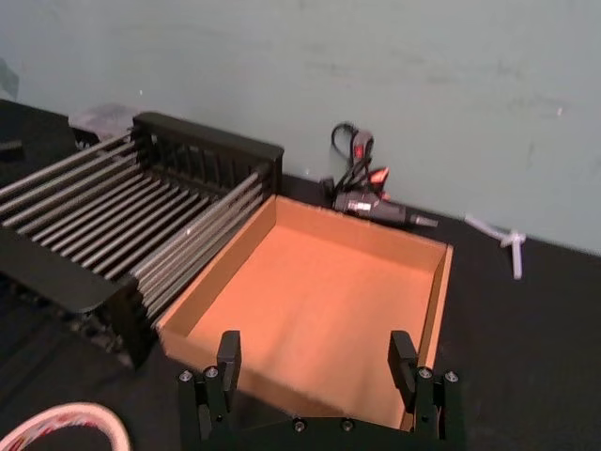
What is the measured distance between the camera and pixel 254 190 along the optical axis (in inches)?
15.38

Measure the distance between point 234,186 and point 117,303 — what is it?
0.233 meters

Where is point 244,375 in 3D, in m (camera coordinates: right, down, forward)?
(-0.043, 0.105, 0.268)

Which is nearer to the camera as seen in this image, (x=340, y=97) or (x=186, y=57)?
(x=340, y=97)

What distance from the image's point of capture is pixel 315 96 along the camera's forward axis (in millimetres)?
457

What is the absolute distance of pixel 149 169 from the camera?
1.661 ft

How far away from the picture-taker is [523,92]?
0.362 m

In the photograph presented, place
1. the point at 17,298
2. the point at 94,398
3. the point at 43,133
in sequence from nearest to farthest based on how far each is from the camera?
1. the point at 94,398
2. the point at 17,298
3. the point at 43,133

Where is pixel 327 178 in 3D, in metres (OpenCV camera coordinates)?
(0.032, -0.070, 0.488)

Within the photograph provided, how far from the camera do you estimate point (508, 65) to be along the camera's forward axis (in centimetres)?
35.5

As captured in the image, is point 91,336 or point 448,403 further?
point 91,336

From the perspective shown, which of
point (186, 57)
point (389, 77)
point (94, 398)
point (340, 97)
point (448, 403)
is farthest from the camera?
point (186, 57)

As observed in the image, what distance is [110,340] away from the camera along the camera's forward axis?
0.299m

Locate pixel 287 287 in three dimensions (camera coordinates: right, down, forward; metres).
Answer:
(-0.015, 0.056, 0.368)

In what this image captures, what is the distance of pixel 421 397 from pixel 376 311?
7.94 inches

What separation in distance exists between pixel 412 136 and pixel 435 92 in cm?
5.5

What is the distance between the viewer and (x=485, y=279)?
1.275ft

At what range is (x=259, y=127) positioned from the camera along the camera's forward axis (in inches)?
20.50

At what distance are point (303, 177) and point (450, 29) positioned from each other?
0.846 feet

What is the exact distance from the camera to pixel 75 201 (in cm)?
42.6

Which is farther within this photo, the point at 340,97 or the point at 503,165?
the point at 340,97

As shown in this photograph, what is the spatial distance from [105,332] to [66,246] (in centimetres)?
14.7

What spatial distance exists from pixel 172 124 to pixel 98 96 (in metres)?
0.279
